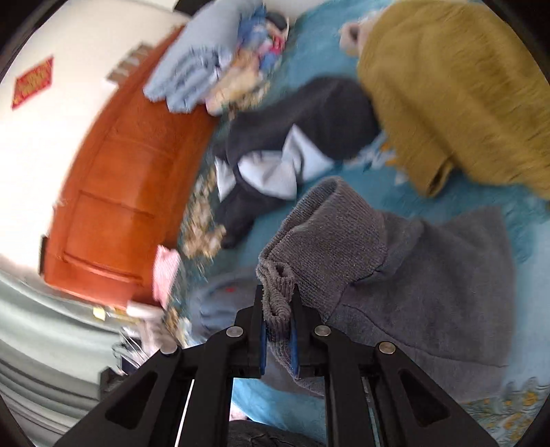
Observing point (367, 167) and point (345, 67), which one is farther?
point (345, 67)

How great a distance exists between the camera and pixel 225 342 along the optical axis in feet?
0.230

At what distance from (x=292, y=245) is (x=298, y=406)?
10.32 inches

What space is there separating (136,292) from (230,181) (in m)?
0.630

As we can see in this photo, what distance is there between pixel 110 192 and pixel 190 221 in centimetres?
38.5

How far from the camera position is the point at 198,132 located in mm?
928

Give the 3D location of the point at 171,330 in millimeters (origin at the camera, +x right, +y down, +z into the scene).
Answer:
(-359, 324, 626)

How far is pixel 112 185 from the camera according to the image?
0.666 meters

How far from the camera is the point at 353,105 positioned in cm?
25.6

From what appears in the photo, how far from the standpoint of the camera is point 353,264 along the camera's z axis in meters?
0.127

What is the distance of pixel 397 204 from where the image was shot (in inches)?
8.89

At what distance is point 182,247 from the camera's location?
75.2 centimetres

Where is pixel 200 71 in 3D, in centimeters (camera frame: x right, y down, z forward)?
(-28.5, -64.0, 59.8)

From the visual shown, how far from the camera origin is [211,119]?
971 mm

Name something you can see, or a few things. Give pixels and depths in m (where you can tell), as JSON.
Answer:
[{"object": "mustard knit sweater", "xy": [457, 92]}, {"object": "grey sweatpants", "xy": [395, 275]}, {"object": "blanket", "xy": [378, 185], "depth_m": 0.254}]

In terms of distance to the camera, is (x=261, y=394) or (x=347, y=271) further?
(x=261, y=394)

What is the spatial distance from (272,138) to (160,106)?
86.9 cm

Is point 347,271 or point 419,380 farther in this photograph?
point 347,271
